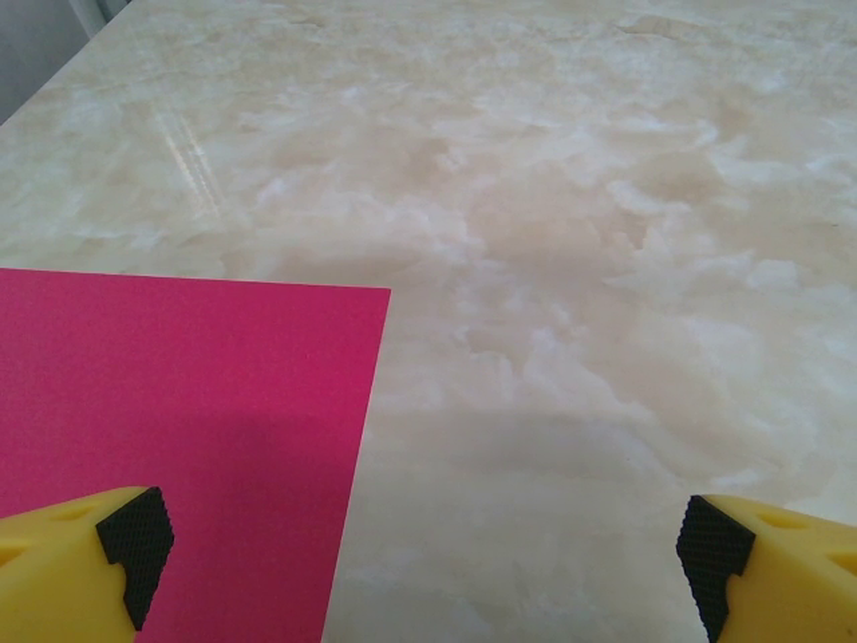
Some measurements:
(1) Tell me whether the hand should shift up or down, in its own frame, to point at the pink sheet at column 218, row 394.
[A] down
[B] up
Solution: A
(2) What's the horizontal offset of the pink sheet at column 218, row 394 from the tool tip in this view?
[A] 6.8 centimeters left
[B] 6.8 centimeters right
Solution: A
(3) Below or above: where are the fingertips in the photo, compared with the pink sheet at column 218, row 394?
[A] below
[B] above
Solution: A
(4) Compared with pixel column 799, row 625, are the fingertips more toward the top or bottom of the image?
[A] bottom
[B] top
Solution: B
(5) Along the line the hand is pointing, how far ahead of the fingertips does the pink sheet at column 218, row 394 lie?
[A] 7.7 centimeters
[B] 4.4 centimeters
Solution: A
